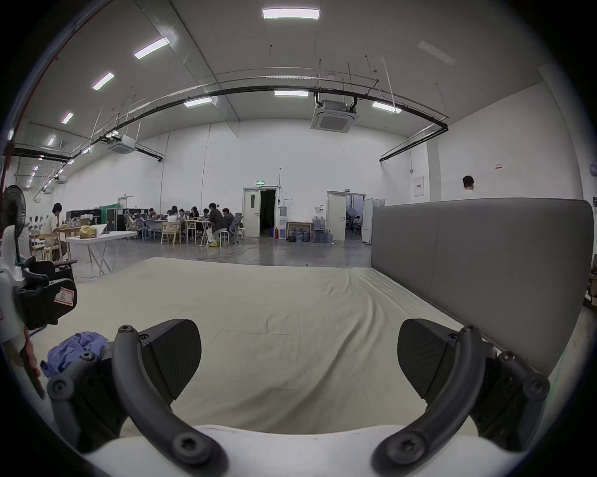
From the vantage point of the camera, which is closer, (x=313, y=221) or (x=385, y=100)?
(x=385, y=100)

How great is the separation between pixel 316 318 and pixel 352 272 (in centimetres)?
70.4

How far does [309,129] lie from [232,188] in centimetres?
426.5

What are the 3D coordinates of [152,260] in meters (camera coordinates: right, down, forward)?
(-1.277, 0.188, 1.202)

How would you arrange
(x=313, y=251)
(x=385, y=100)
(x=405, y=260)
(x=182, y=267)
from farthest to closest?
(x=313, y=251), (x=385, y=100), (x=182, y=267), (x=405, y=260)

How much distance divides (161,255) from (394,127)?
9.958 metres

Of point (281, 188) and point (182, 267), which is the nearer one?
point (182, 267)

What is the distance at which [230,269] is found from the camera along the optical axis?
121.8cm

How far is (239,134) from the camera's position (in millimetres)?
6771

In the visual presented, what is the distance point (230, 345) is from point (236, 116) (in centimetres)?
841.9

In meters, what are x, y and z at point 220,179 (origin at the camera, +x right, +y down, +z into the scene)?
(-3.401, -2.592, 6.984)

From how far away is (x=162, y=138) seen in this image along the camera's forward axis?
250.85 inches

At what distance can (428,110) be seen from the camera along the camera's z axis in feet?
13.315

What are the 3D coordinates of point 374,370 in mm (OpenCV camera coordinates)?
(200, 348, 352)

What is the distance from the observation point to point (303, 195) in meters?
7.315

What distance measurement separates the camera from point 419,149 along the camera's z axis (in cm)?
647.3

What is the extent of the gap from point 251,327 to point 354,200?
27.142 feet

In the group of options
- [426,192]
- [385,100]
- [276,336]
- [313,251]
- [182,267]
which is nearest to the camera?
[276,336]

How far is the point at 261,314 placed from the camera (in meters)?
0.652

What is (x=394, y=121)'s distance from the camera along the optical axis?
5.888 m

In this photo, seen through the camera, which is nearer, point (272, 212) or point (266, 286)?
point (266, 286)

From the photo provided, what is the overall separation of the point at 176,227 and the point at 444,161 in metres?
10.847

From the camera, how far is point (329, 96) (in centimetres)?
479.0
